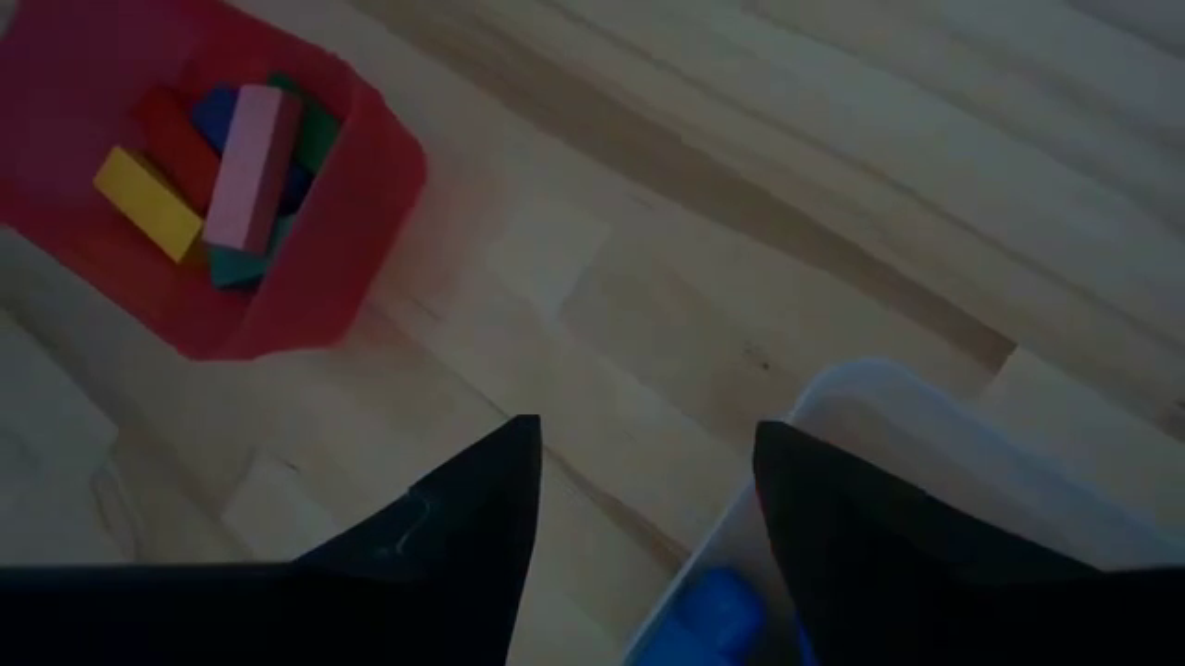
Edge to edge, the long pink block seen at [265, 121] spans 2.7 cm.
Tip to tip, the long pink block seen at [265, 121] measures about 7.4 cm.
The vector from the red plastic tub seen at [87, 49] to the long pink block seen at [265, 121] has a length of 10.4 cm.
